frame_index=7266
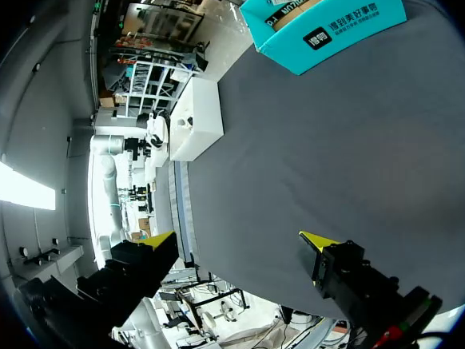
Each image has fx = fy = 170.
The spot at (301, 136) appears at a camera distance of 39.5 centimeters.
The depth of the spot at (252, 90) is 54.6 centimeters.
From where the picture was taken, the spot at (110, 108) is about 395.5 centimeters away.
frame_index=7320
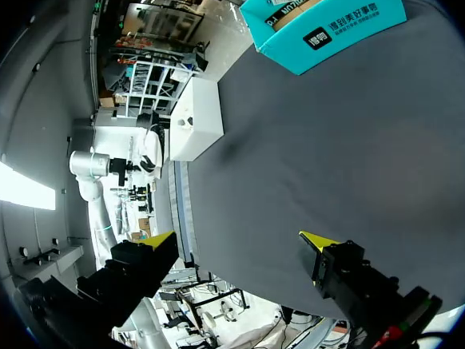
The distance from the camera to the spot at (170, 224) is 158.1 centimeters.
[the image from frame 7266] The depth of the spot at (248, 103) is 57.0 centimeters.
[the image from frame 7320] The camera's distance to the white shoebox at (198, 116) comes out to 64.4 centimeters.
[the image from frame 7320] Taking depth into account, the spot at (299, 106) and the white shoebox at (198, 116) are 40.7 centimeters apart.
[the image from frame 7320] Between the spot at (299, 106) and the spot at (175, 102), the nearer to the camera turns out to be the spot at (299, 106).
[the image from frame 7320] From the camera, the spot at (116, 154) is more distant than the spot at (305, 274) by 355.9 centimeters.
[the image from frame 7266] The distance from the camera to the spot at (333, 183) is 32.5 centimeters.
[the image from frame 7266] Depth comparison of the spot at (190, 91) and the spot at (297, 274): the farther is the spot at (190, 91).
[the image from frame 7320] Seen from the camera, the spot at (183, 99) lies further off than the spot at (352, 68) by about 56.3 centimeters.
